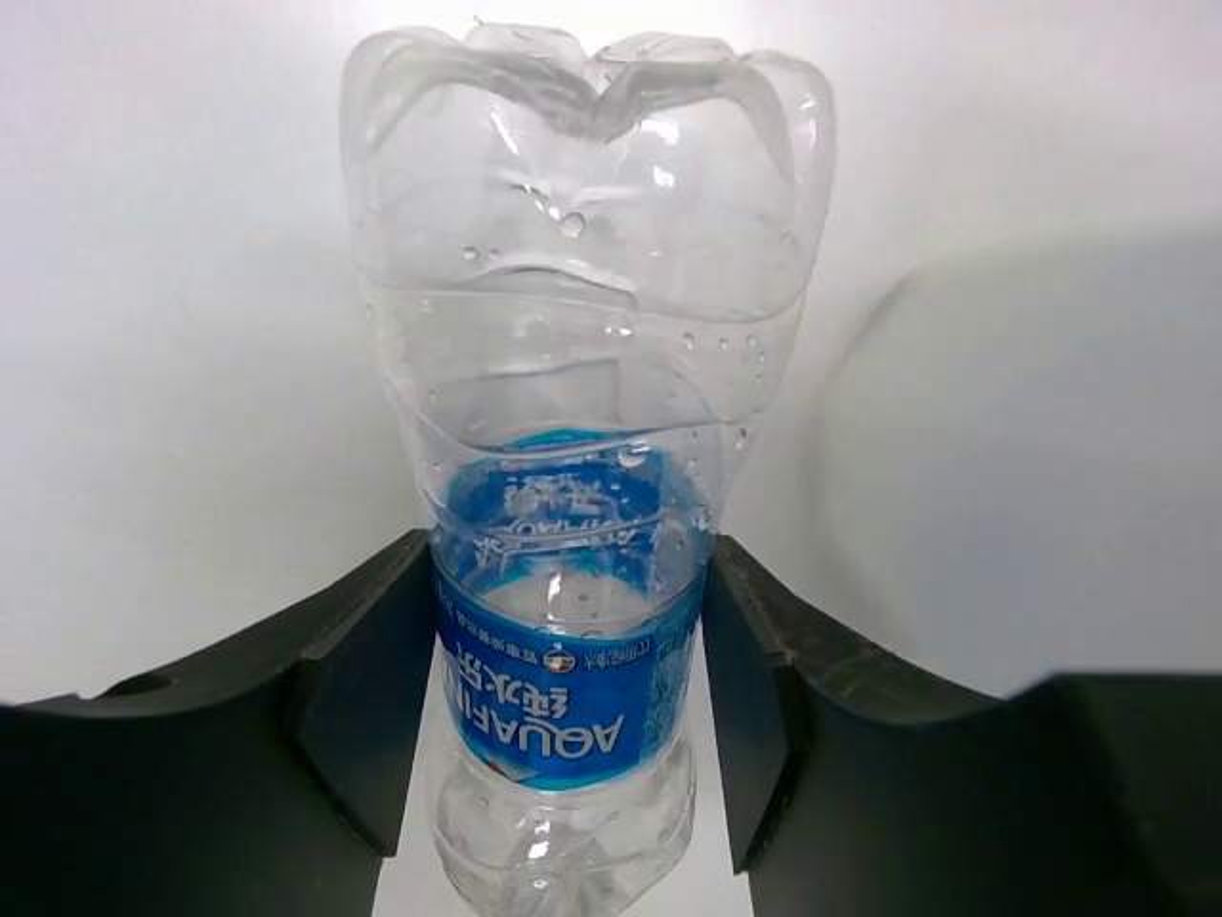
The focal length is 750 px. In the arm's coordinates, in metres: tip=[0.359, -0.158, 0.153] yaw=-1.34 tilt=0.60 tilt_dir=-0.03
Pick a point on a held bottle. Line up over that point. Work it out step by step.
Held bottle: pixel (575, 480)
Where the gripper would land: (569, 550)
Error right in the image ≈ -0.001 m
Error up in the image ≈ 0.020 m
Image right, in the arm's axes = (cos(yaw), sin(yaw)) = (cos(-1.34), sin(-1.34)) = (0.229, -0.973)
Image up, in the arm's axes = (-sin(yaw), cos(yaw)) = (0.973, 0.229)
Move = error right × image right + error up × image up = -0.001 × (0.229, -0.973) + 0.020 × (0.973, 0.229) = (0.019, 0.006) m
Target = tip + move = (0.359, -0.158) + (0.019, 0.006) = (0.378, -0.152) m
Distance to move = √(0.019² + 0.006²) = 0.01992 m
Already lined up (within 0.02 m)? 0.01992 < 0.02, so yes
